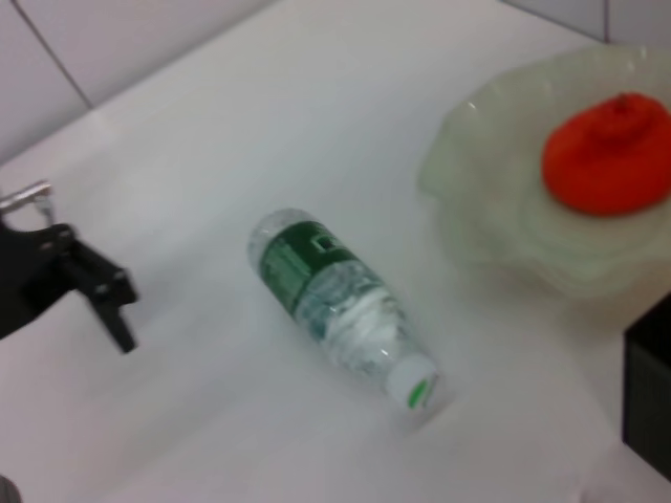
Input: Depth reading at the bottle? I need it in metres. Round it. (Use 'none' if it's out of view.)
Output: 0.39
Input: What's the depth of pixel (79,419) in this frame? I need it in metres. Round it.
Output: 0.47
Input: Work out how far pixel (431,460) is from the camera's viewpoint. I need it in metres. Round it.
Output: 0.36
